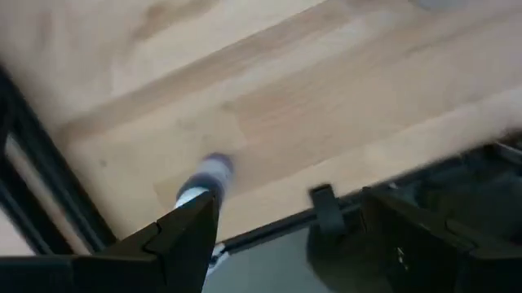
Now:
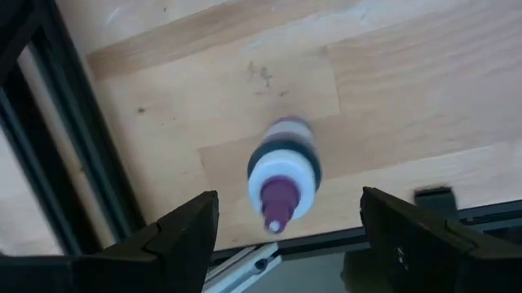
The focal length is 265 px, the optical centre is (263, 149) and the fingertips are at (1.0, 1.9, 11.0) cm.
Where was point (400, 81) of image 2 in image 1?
[284, 118]
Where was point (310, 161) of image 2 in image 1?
[231, 182]
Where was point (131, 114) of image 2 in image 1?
[96, 167]
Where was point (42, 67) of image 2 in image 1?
[21, 145]
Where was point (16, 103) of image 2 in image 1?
[5, 177]
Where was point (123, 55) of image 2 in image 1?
[83, 124]
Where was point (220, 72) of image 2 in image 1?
[158, 129]
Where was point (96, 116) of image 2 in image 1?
[69, 173]
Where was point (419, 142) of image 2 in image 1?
[303, 156]
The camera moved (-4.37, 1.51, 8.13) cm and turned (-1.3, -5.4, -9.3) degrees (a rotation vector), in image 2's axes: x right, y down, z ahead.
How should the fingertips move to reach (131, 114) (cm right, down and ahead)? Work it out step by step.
Same point in image 1: (96, 167)
Lens distortion: small
With the camera's turn undone = (96, 167) rotated by (1.3, 5.4, 9.3) degrees = (129, 136)
Parallax in y = 136 - 114 = 22 px
Pixels from centre = 136 - 149 = -13 px
Depth = (focal length · move down - pixels from centre · move ahead) / parallax = (265 · 1.51 - (-13) · 8.13) / 22 = (400.15 - (-105.69)) / 22 = 505.84 / 22 = 23.0 cm
Right of the camera = (x - centre x) · depth / focal length = (131 - 263) · 23.0 / 265 = -11.5 cm
Down from the camera = (y - centre y) · depth / focal length = (114 - 149) · 23.0 / 265 = -3.0 cm
Offset = (right, down, depth) - fingertips = (-11.5, -3.0, 23.0) - (1.0, 1.9, 11.0) = (-12.5, -4.9, 12.0) cm
Between the fingers? no
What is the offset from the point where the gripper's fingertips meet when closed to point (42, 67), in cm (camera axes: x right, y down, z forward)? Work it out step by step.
Same point in image 1: (21, 145)
Lens distortion: small
With the camera's turn undone = (21, 145) rotated by (1.3, 5.4, 9.3) degrees = (67, 105)
Parallax in y = 105 - 67 = 38 px
Pixels from centre = 105 - 149 = -44 px
Depth = (focal length · move down - pixels from centre · move ahead) / parallax = (265 · 1.51 - (-44) · 8.13) / 38 = (400.15 - (-357.72)) / 38 = 757.87 / 38 = 19.9 cm
Right of the camera ≈ -16.9 cm
Down from the camera ≈ -6.3 cm
Offset = (right, down, depth) - fingertips = (-16.9, -6.3, 19.9) - (1.0, 1.9, 11.0) = (-17.9, -8.2, 8.9) cm
Between the fingers? no
